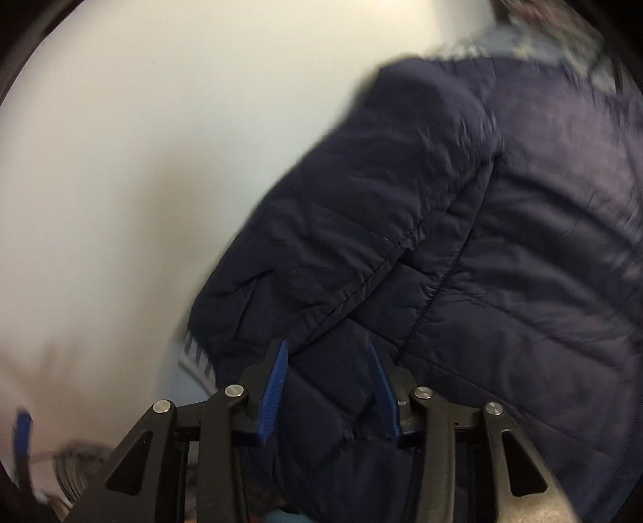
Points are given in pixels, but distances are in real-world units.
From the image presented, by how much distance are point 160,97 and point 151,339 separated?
19.0 centimetres

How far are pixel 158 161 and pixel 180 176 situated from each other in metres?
0.021

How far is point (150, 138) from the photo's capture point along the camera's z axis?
4.41 inches

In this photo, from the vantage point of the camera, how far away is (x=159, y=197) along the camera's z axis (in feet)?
0.449

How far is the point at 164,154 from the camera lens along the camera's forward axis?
125 millimetres

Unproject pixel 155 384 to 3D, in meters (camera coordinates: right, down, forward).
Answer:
(-0.167, 0.103, 0.186)

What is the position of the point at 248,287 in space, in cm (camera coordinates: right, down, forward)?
(-5.9, 0.7, 18.7)

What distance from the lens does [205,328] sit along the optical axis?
19.0 cm

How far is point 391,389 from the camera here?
7.7 cm

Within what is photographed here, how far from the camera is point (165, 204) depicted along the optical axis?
143 millimetres

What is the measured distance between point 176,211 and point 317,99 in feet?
0.517

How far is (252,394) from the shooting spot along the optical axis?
0.079m

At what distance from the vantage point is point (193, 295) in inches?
7.47

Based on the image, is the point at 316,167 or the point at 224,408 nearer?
the point at 224,408

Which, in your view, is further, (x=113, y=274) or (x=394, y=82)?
(x=394, y=82)

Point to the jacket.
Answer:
(462, 241)

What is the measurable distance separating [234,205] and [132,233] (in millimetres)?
85

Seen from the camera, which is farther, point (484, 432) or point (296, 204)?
point (296, 204)
